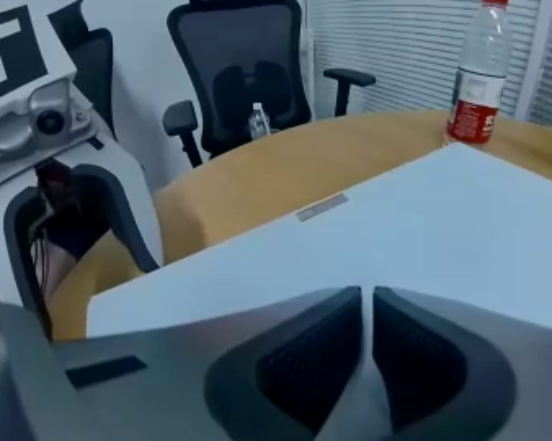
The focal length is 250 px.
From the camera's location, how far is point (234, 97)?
3.008 feet

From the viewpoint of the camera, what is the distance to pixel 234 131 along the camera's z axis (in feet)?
3.194

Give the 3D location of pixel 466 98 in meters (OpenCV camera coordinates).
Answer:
(0.208, -0.137, 0.198)

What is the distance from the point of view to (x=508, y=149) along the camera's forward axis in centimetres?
26.0

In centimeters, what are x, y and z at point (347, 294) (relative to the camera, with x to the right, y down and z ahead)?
(2.8, 3.2, 10.3)

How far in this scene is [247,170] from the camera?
33.5 cm

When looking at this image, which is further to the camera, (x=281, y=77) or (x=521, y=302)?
(x=281, y=77)

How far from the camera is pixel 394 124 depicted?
14.49 inches

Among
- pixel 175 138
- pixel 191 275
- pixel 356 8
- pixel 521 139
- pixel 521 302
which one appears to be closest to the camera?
pixel 521 302

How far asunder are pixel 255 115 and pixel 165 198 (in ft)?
2.153

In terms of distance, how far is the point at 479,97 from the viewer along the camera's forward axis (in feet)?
0.604

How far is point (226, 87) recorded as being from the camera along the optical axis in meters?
0.892

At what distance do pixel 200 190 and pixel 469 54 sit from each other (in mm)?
362

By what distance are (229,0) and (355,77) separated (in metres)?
0.573

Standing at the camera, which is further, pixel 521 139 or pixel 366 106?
pixel 366 106

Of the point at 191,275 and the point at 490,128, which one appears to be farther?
the point at 490,128

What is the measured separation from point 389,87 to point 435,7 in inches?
13.41

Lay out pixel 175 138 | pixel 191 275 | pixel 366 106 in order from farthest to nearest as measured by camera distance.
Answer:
pixel 175 138 → pixel 366 106 → pixel 191 275

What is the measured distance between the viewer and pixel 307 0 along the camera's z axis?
2.999 feet

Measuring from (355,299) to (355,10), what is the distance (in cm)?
104.9

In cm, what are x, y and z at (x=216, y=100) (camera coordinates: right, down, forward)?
(-24.8, -43.7, 90.6)

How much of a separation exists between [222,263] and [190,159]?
68.0 centimetres

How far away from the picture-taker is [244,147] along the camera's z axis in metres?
0.386
